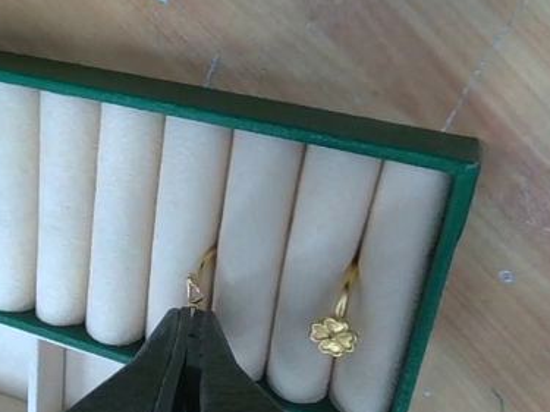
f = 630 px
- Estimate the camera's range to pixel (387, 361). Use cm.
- 14.0 cm
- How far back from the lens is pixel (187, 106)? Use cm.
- 13.6 cm
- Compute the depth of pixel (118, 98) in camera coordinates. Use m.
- 0.138 m
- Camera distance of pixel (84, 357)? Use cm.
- 17.6 cm
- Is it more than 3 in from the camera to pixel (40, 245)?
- Yes
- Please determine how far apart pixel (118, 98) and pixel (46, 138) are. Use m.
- 0.025 m
